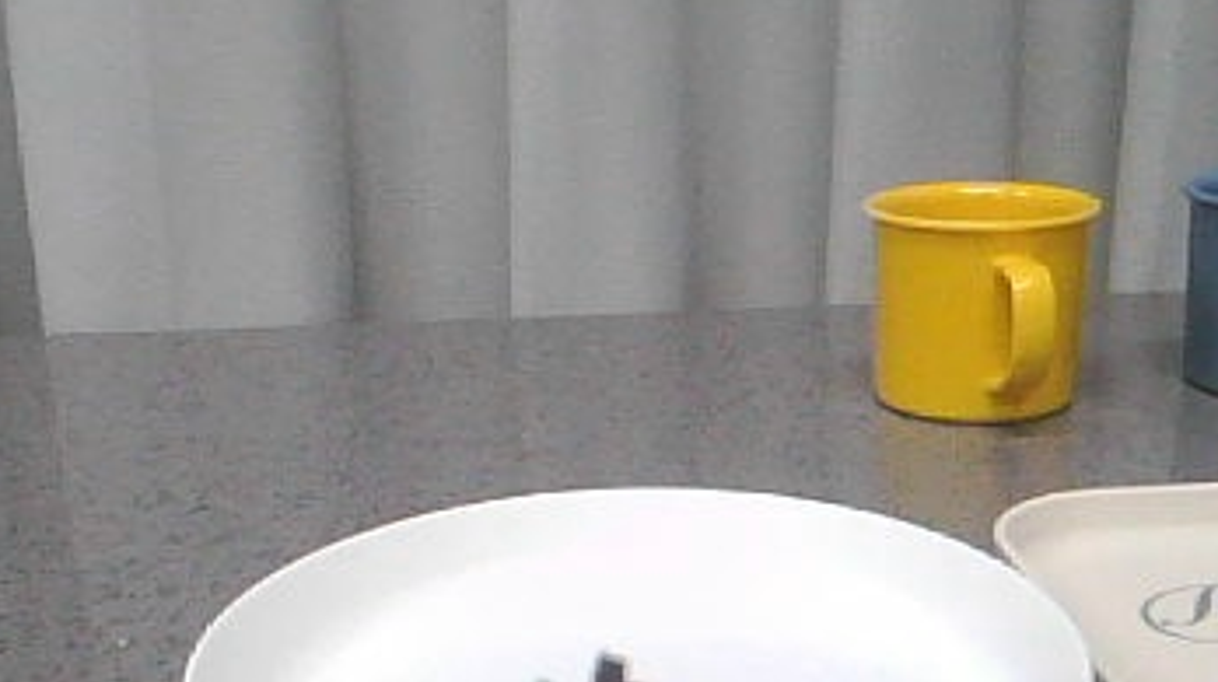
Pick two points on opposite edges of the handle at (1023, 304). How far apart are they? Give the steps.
True span: about 4.4 cm
Edges: (1021, 393), (1025, 257)
Span in pixels = sqrt((1025 - 1021)^2 + (393 - 257)^2) = 136 px
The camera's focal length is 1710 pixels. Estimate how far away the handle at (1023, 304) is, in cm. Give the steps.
Depth = focal length * true span / span in pixels = 1710 * 4.4 / 136 = 55.3 cm
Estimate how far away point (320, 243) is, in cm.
71.7
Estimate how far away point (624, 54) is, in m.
0.70
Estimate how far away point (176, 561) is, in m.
0.47
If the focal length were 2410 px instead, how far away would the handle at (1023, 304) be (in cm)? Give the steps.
Depth = focal length * true span / span in pixels = 2410 * 4.4 / 136 = 78.0 cm
